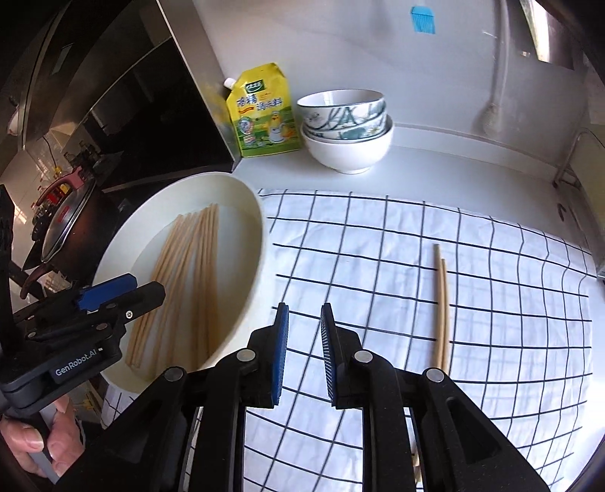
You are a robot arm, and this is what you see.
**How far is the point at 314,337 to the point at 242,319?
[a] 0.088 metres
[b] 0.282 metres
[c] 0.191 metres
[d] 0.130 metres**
[a]

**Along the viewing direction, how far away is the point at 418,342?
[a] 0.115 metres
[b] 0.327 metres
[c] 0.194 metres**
[c]

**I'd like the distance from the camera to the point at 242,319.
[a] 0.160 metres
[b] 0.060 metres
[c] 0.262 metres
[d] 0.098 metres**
[a]

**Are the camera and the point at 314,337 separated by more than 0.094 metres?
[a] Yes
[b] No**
[a]

